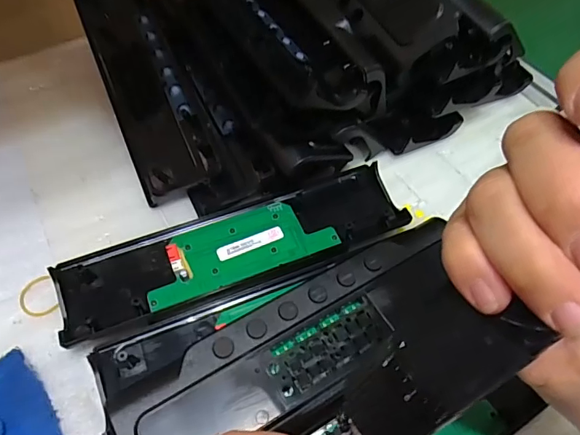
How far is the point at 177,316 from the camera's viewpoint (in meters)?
0.306

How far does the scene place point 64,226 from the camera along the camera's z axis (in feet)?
1.137

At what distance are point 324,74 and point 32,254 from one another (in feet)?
0.834

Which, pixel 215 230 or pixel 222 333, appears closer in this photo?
pixel 222 333

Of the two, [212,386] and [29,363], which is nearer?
[212,386]

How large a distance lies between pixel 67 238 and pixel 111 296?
63 mm

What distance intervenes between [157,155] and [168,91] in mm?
58

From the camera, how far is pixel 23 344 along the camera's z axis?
11.61 inches

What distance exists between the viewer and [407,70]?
1.188 feet

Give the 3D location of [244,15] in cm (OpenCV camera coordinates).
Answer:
(-3.7, -16.5, 37.5)

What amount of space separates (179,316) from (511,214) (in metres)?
0.234

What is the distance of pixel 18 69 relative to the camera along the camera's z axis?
0.459m

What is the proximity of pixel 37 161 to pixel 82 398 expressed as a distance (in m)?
0.204

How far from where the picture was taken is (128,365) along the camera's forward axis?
28.6 cm

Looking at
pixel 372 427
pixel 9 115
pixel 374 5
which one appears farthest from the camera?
pixel 9 115

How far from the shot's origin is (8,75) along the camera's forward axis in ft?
1.477

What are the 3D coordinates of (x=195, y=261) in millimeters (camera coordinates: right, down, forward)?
(-67, 31, 322)

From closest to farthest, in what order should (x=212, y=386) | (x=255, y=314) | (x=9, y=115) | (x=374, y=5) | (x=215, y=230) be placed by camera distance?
(x=212, y=386), (x=255, y=314), (x=215, y=230), (x=374, y=5), (x=9, y=115)

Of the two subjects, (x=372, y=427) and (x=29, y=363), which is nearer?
(x=372, y=427)

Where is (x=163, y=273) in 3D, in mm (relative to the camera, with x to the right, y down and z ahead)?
(-90, 39, 325)

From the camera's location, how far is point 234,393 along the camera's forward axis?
248 millimetres

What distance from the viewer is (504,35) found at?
0.358 meters

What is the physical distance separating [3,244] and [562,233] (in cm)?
35.3
